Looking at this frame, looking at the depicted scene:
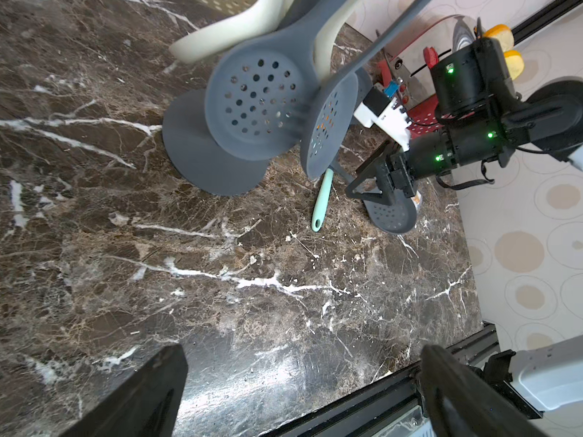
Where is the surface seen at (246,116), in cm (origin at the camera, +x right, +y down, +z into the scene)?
(-4.0, -8.6, 22.3)

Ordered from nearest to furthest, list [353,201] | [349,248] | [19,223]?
1. [19,223]
2. [349,248]
3. [353,201]

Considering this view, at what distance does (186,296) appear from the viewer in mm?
275

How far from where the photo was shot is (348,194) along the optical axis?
15.42 inches

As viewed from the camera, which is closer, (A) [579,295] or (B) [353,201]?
(B) [353,201]

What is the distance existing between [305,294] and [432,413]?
0.910ft

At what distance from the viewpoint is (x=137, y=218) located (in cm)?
26.6

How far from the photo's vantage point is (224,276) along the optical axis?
301 millimetres

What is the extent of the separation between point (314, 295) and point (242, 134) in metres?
0.239

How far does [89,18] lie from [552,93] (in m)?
0.493

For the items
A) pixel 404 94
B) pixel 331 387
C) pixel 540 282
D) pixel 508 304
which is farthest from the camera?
pixel 508 304

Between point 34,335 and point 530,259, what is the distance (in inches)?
36.72

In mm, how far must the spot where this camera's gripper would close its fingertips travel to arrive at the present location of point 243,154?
191

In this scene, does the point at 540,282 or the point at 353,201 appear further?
the point at 540,282

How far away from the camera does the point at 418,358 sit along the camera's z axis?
0.466 meters

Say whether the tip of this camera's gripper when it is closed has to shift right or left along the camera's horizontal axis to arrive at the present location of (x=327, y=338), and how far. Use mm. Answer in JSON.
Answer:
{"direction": "right", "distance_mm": 50}

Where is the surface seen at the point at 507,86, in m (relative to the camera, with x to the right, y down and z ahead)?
(0.240, -0.138, 0.261)

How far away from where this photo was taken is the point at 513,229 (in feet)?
2.125

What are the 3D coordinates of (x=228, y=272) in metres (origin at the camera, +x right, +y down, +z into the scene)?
(-0.076, 0.062, 0.305)

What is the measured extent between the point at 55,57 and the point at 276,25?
24.0 cm

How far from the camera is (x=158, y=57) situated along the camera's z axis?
1.029 feet

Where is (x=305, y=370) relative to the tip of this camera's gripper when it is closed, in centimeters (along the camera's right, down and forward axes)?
(1.6, 14.3, 23.8)

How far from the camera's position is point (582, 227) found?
1.780ft

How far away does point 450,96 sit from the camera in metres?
0.291

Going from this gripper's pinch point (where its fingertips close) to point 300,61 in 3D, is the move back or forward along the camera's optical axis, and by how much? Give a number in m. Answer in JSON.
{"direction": "forward", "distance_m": 0.100}

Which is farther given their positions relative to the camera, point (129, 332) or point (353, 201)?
point (353, 201)

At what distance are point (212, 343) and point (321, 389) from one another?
17.2cm
